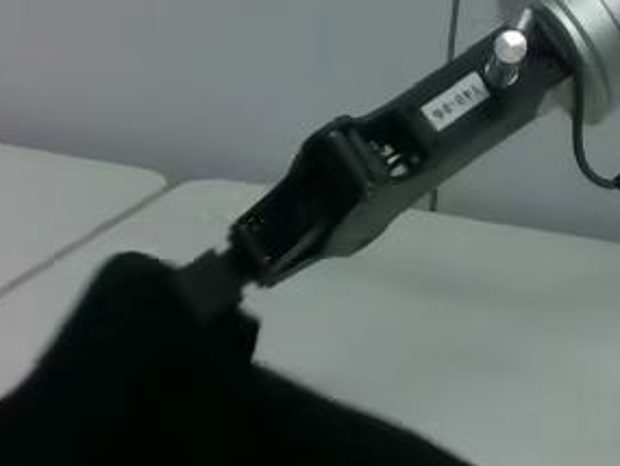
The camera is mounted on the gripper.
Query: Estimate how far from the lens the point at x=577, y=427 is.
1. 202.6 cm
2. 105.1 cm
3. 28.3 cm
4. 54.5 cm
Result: 4
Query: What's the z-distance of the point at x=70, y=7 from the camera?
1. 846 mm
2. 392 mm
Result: 1
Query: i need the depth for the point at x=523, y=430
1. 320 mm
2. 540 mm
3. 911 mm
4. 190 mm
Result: 2
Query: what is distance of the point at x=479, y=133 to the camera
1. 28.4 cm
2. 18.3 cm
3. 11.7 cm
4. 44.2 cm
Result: 4
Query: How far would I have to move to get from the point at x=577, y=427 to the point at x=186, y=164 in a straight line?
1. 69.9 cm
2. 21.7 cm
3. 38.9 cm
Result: 3
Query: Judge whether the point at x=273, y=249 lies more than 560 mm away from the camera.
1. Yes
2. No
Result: 2
